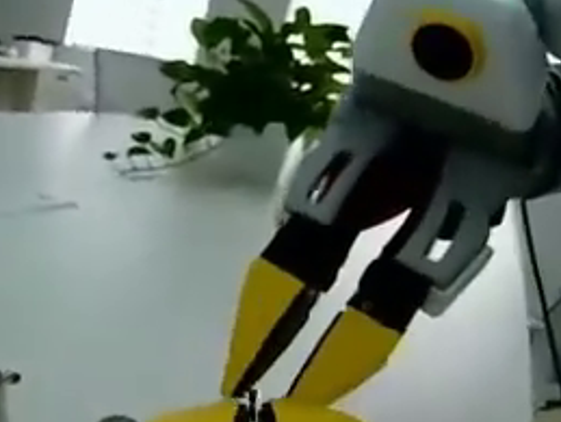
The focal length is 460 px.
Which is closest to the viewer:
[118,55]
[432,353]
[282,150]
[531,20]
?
[531,20]

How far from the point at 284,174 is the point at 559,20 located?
878 mm

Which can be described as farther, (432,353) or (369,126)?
(432,353)

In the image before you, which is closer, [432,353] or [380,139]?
[380,139]

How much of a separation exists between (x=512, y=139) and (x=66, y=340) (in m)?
0.306

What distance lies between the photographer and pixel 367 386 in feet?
1.145

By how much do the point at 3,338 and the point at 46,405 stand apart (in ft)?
0.241

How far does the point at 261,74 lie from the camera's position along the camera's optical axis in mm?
808

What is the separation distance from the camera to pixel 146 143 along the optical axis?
748 mm

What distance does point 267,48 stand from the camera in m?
0.858

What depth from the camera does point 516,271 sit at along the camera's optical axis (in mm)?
782

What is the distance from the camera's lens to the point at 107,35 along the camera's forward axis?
11.805 feet

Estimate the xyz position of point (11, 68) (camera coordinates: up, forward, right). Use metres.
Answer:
(1.068, 2.881, -1.983)

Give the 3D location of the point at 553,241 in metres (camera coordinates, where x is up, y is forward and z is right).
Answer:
(-0.167, 2.155, 1.468)

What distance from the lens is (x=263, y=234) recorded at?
62.9cm

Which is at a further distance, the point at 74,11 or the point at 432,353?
the point at 74,11

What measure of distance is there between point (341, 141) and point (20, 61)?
3.351 metres

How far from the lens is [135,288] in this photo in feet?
1.308

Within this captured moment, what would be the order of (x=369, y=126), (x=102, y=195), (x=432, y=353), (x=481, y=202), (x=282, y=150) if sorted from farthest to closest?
(x=282, y=150) → (x=102, y=195) → (x=432, y=353) → (x=369, y=126) → (x=481, y=202)

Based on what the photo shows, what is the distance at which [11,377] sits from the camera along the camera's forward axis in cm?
17.3

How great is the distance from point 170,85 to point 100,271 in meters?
1.314

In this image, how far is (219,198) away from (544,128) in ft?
1.955

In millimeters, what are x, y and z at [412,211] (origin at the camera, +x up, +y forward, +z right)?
(0, 172, 51)
